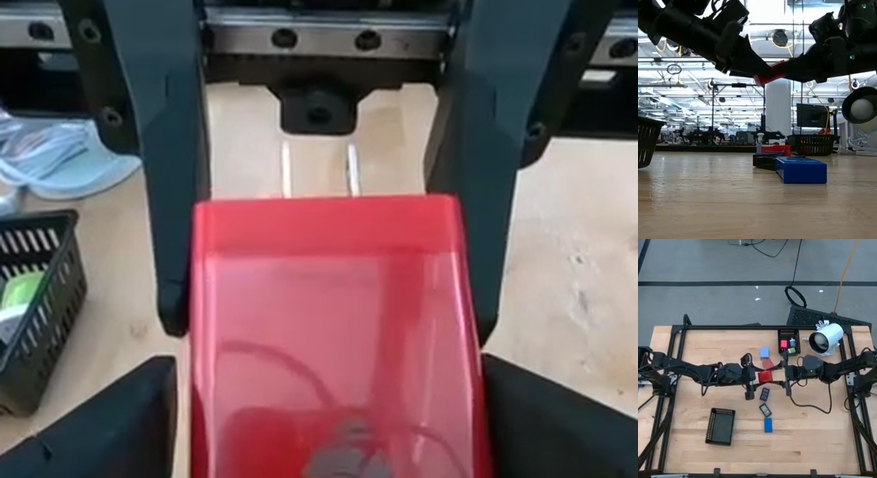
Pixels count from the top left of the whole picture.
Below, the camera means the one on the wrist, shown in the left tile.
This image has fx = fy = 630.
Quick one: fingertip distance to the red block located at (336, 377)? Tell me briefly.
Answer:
The distance from the fingertips to the red block located at (336, 377) is 13 mm.
